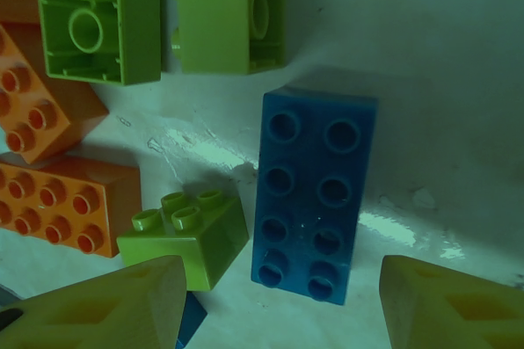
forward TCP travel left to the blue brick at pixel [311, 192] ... 1.5 cm
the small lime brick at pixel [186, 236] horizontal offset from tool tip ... 2.9 cm left
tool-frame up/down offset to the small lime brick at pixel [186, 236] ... 0.1 cm up
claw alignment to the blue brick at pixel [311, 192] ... 0.8 cm right and 1.6 cm up
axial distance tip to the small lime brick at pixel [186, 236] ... 1.3 cm
